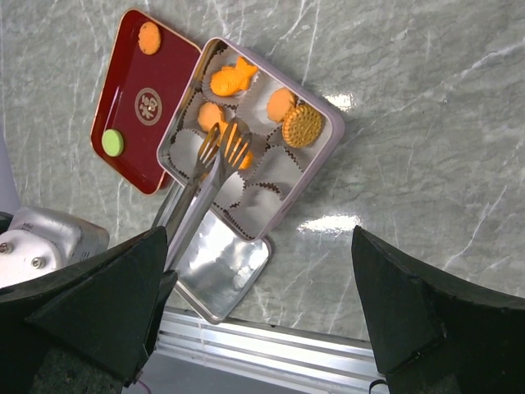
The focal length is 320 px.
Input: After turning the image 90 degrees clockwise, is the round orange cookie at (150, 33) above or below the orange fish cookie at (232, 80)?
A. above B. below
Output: A
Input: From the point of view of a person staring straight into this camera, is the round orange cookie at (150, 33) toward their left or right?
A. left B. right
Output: B
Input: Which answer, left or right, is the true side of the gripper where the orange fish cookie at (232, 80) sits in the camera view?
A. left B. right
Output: A
